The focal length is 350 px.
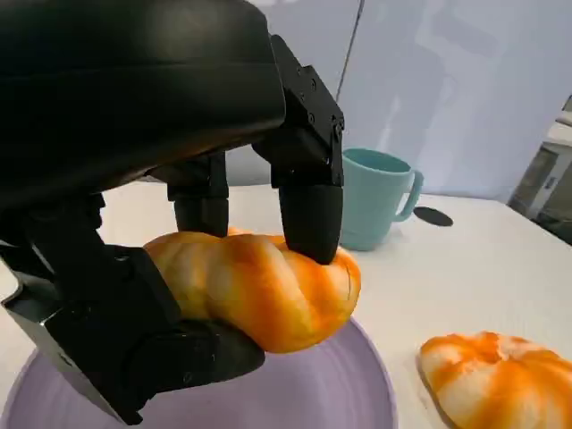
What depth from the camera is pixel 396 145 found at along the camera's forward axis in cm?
50.4

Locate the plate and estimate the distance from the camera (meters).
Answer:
(357, 393), 0.210 meters

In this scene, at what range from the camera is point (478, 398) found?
20.3cm

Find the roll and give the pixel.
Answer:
(260, 286)

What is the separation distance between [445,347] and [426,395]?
0.035 meters

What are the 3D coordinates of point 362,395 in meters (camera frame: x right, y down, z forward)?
(0.043, 0.108, 0.209)

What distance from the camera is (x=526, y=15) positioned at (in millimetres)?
426

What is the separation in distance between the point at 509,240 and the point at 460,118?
0.594 ft

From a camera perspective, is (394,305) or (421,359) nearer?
(421,359)

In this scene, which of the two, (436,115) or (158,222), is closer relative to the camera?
(158,222)

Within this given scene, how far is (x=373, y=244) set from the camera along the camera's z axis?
1.229ft

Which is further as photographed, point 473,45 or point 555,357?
point 473,45

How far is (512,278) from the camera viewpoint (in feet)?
1.253

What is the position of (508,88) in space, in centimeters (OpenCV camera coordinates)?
(29.9, -17.5, 47.7)

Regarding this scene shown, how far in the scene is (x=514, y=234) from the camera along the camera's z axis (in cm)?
48.0

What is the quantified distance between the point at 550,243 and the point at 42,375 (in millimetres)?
573

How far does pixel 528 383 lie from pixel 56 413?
255mm

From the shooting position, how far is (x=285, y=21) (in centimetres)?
39.0

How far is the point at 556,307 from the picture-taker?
350 millimetres
